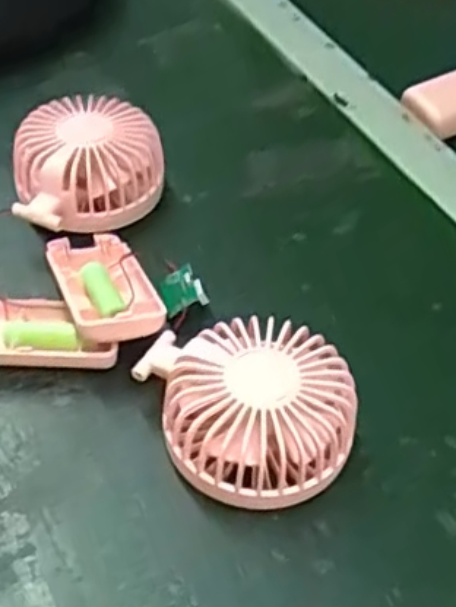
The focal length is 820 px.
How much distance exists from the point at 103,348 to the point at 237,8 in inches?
15.08

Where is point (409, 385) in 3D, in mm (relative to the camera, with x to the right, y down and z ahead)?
(94, 43, 430)

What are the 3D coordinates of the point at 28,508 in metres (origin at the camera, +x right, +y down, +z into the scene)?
(-0.092, 0.094, 0.365)

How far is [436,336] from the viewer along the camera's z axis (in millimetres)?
452

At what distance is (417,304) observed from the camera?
0.464 meters

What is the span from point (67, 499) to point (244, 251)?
18.6 cm

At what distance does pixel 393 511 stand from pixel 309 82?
34.8 cm

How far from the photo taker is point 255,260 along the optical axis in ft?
1.570

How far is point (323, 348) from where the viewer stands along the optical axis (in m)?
0.380

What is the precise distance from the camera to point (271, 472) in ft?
1.167

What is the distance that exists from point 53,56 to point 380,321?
1.049 feet

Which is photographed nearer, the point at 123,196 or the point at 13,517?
the point at 13,517

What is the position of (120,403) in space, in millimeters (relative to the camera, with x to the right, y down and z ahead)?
(-54, 50, 406)

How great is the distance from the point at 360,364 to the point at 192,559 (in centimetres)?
14.4

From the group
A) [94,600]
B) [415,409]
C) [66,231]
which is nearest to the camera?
[94,600]

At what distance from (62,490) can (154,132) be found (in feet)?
0.736

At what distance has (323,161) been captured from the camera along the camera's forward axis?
0.552 meters

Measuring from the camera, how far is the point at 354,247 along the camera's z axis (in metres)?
0.498

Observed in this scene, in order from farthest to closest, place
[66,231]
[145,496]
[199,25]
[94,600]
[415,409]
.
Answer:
[199,25] > [66,231] > [415,409] > [145,496] > [94,600]

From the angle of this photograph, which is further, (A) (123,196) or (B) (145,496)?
(A) (123,196)

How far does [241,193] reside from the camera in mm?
525

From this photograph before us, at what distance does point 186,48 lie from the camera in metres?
0.640

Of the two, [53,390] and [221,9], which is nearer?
[53,390]
